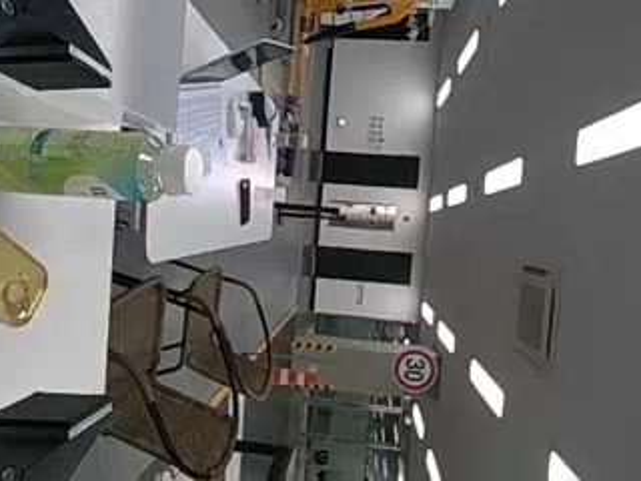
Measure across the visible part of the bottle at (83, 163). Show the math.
Actual size ≈ 5.0 cm
Edge pixels: (82, 195), (85, 131)
Apparent size = √((85 - 82)² + (195 - 131)²) = 64 px
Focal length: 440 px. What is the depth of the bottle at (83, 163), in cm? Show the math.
Distance = focal length × actual size / apparent size = 440 × 5.0 / 64 = 34.4 cm
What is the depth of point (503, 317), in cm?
459.8
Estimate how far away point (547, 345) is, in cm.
346.6
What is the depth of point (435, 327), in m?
8.383
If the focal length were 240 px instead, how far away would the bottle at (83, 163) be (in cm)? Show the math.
Distance = focal length × actual size / apparent size = 240 × 5.0 / 64 = 18.8 cm
